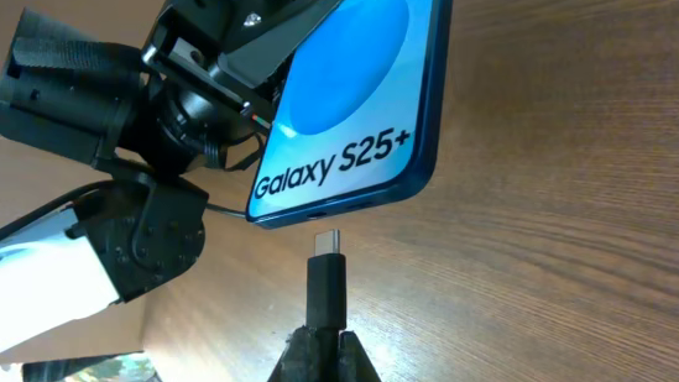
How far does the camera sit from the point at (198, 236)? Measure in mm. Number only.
267
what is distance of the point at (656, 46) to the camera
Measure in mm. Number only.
230
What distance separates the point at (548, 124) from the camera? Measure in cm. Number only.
26.8
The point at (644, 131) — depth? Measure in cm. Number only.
22.7
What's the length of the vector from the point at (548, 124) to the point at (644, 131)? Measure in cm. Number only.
5.4
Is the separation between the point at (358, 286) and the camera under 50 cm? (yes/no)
Yes.
